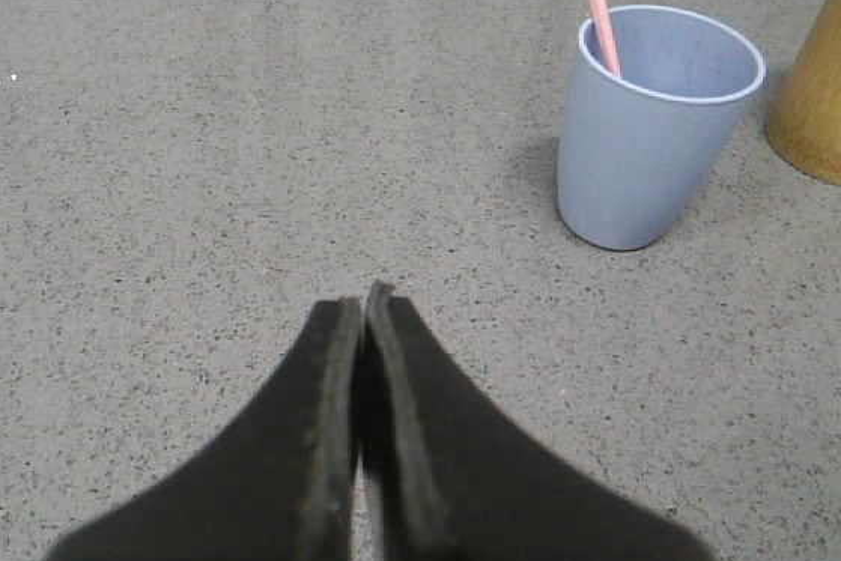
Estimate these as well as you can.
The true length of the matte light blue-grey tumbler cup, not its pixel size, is 117 millimetres.
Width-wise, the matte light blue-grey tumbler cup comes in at 69 millimetres.
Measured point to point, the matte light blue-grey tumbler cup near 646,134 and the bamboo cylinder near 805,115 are 167 millimetres apart.
